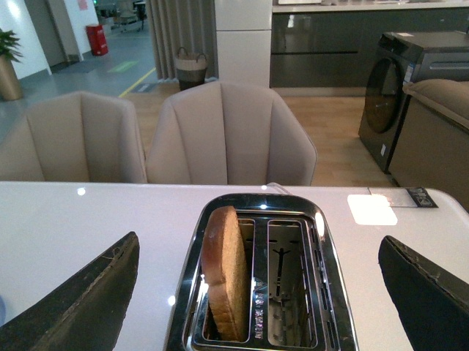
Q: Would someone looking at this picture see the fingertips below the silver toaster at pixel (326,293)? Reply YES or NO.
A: NO
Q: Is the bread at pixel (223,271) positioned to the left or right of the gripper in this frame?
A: left
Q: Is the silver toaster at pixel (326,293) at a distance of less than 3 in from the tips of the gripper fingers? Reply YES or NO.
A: NO
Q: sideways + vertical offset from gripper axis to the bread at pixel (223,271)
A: 0.017 m left and 0.121 m down
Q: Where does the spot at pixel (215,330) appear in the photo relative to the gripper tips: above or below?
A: below
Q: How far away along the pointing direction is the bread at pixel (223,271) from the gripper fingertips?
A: around 0.097 m
